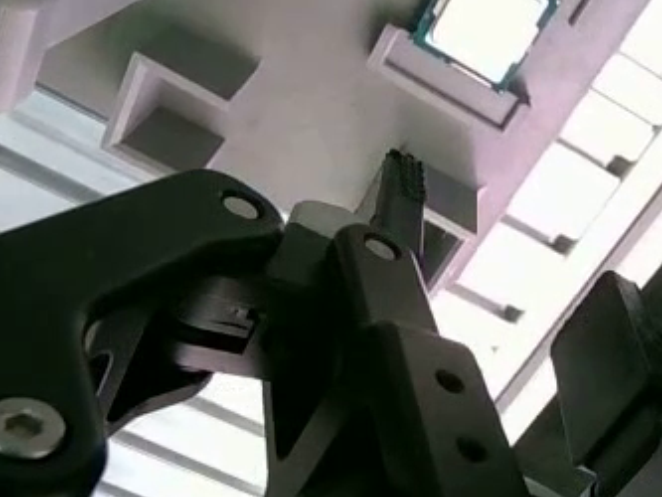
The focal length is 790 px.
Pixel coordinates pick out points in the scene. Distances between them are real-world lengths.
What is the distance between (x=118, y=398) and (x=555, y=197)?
0.24 m

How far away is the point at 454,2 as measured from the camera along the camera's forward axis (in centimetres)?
26.3

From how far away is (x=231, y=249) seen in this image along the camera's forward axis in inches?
4.26

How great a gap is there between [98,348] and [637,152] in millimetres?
254

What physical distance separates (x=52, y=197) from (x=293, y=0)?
5.35 inches

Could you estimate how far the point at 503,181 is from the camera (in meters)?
0.31

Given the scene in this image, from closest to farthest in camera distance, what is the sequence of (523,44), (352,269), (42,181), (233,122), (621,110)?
(352,269), (523,44), (621,110), (233,122), (42,181)

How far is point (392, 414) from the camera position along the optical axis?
0.277 feet

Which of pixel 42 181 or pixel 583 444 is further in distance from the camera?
pixel 42 181

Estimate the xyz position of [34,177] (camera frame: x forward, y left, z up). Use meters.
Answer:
(0.345, 0.120, 0.028)

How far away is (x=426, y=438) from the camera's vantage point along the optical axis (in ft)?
0.26

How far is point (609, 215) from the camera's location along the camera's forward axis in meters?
0.31

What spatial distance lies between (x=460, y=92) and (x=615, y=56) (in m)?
0.06

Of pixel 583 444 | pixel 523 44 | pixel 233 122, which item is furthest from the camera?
pixel 233 122

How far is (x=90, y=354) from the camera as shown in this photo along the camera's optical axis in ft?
0.30

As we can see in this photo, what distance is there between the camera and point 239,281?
0.359ft

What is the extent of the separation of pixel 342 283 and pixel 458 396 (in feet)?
0.09

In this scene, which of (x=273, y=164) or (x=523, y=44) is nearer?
(x=523, y=44)

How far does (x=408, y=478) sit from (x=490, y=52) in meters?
0.22

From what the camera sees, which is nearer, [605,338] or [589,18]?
[605,338]

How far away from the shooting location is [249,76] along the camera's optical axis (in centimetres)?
29.2

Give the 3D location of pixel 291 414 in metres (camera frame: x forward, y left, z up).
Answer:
(0.113, 0.005, -0.024)

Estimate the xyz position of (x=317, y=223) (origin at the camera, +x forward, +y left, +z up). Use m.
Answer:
(0.130, 0.002, 0.004)
